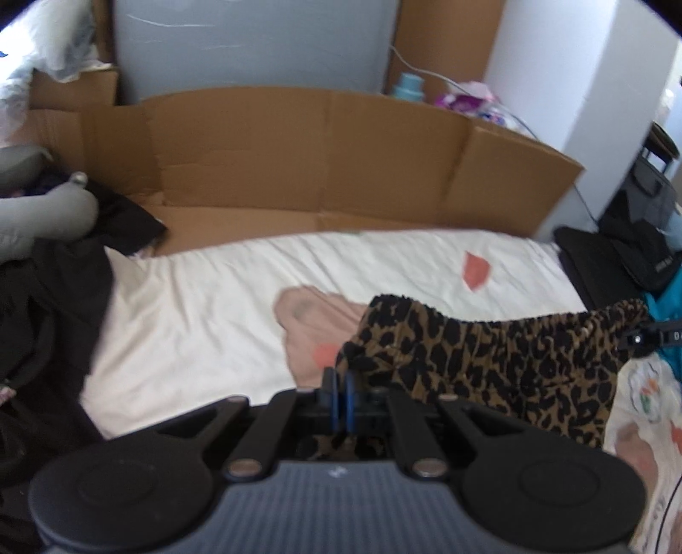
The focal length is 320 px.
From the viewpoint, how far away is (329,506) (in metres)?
0.051

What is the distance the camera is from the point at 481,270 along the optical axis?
0.491 m

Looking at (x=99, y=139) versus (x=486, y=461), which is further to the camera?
(x=99, y=139)

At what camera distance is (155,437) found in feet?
0.218

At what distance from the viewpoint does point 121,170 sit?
17.59 inches

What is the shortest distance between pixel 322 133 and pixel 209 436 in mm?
468

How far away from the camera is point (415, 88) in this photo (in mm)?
460

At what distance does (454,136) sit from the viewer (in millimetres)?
430

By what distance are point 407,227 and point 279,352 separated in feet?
1.089

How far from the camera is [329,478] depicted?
6.0 centimetres

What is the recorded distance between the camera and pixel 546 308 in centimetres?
43.5

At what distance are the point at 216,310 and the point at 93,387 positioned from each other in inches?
7.65

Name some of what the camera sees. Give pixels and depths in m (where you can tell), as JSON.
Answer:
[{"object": "cardboard", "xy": [319, 157], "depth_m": 0.472}, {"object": "leopard-print garment", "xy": [490, 363]}, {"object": "bear-print sheet", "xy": [203, 307], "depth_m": 0.384}]

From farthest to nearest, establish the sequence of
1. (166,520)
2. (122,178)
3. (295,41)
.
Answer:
1. (122,178)
2. (295,41)
3. (166,520)

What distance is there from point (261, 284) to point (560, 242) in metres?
0.606

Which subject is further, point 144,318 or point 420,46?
point 420,46

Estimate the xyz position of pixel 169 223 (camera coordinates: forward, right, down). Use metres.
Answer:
(0.502, -0.312, -0.137)

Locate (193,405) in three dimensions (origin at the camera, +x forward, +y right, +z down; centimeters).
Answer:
(30.6, -16.2, 11.7)
